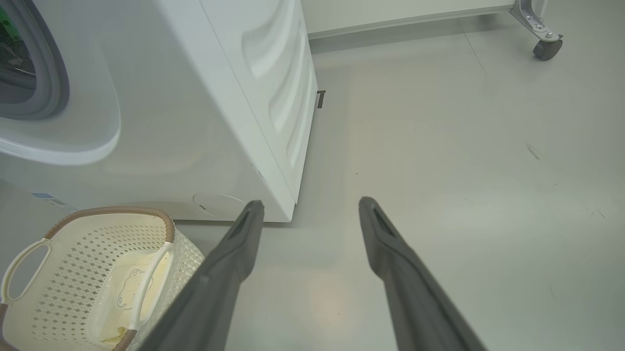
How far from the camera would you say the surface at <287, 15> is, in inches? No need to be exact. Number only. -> 17
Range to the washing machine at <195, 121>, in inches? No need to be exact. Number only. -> 10
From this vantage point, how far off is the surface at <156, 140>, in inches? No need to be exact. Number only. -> 11
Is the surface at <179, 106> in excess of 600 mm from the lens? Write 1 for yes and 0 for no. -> 0
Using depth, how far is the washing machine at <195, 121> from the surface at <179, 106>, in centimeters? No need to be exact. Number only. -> 2
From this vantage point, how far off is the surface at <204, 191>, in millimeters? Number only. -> 381
